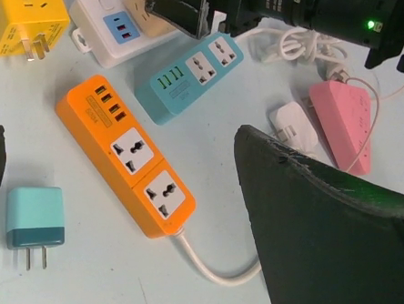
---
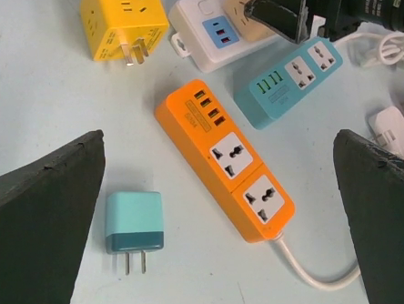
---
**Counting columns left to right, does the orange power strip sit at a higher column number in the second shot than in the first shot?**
yes

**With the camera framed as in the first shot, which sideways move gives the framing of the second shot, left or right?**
left

